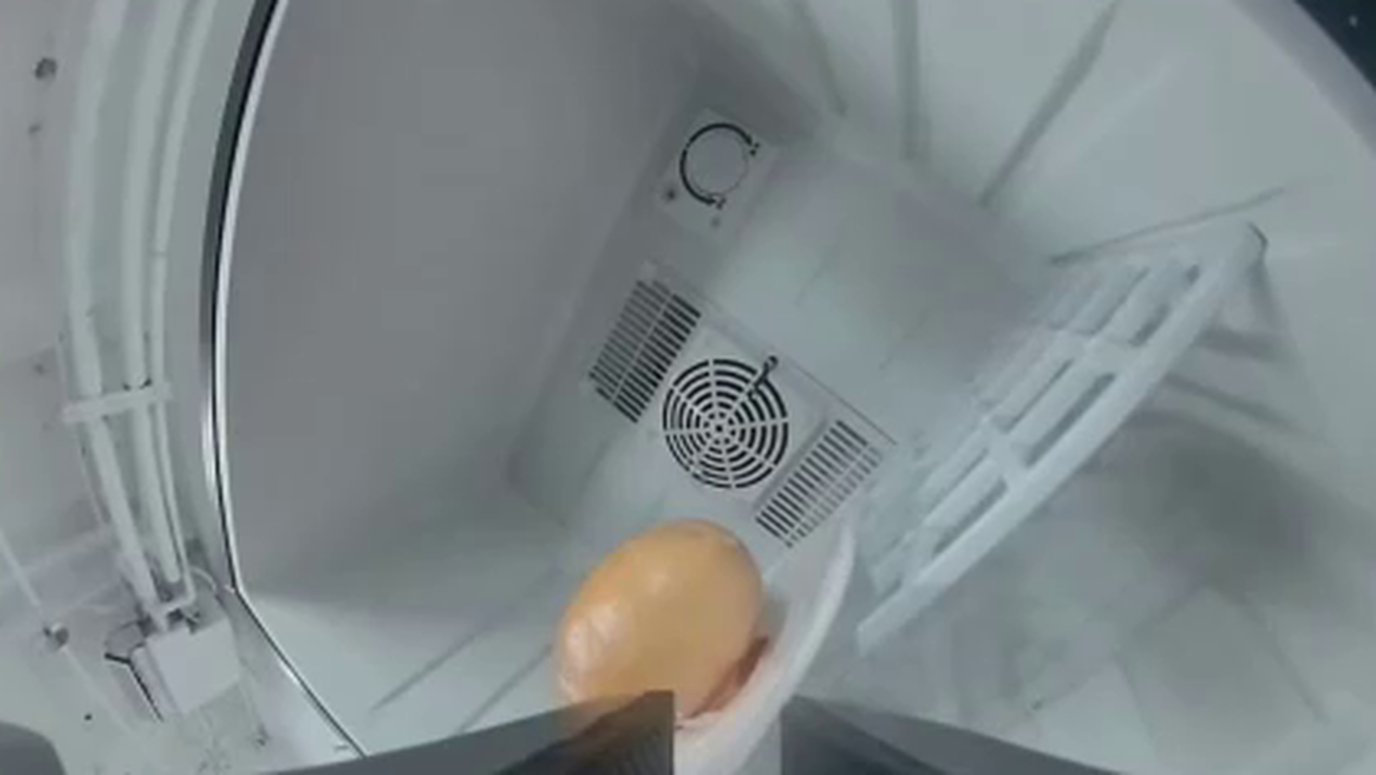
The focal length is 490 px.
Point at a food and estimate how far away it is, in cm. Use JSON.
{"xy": [674, 613], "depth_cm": 14.8}
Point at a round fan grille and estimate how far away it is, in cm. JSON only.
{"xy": [723, 410], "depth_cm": 29.7}
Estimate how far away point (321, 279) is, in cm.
15.9
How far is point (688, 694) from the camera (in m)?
0.147
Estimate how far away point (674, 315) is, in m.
0.292
